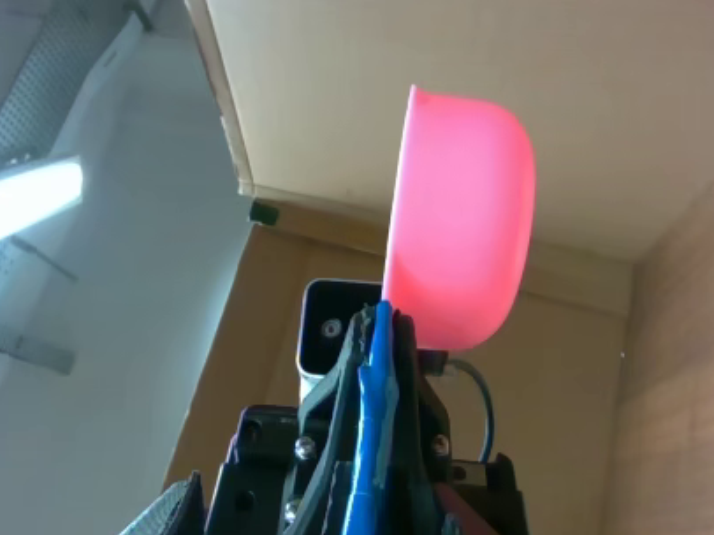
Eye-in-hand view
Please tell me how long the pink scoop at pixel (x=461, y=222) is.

Approximately 2.6in.

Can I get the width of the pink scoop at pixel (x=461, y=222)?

Roughly 1.4in.

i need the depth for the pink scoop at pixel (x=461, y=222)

The pink scoop at pixel (x=461, y=222) sits about 5.5in away.

